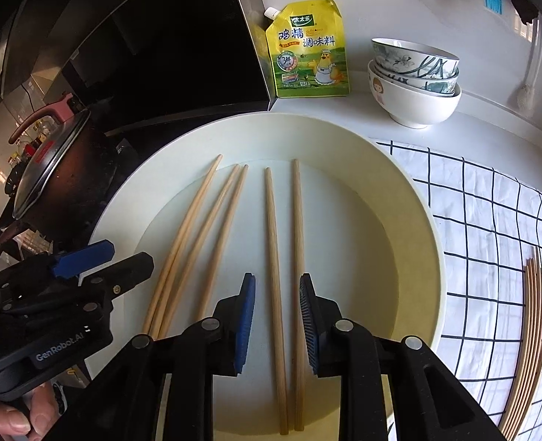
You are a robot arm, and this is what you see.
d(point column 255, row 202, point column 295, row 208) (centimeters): 4.0
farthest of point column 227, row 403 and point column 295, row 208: point column 295, row 208
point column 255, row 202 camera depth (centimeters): 21.7
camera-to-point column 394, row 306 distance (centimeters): 14.1
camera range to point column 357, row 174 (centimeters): 18.2
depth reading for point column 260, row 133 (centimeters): 21.6
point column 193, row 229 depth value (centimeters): 21.9
